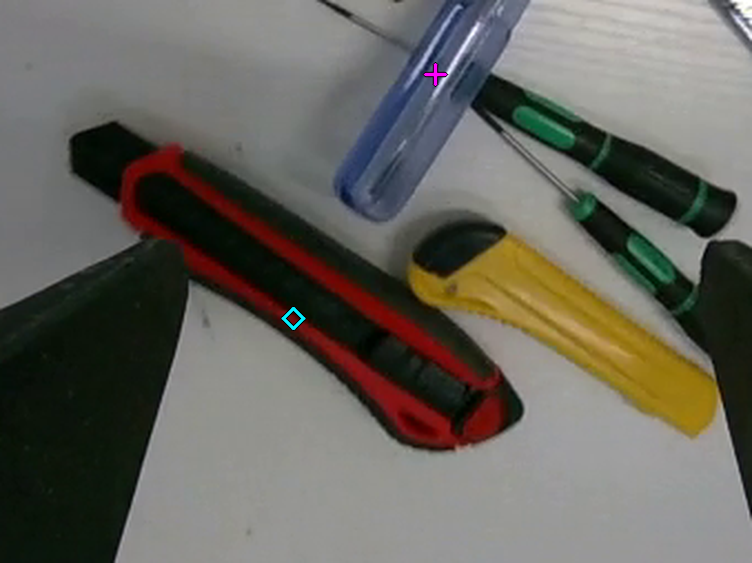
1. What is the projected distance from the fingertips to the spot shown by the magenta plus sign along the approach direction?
92 mm
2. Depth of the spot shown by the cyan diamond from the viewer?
257 mm
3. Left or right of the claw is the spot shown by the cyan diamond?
Left
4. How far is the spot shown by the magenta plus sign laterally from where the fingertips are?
5 mm to the left
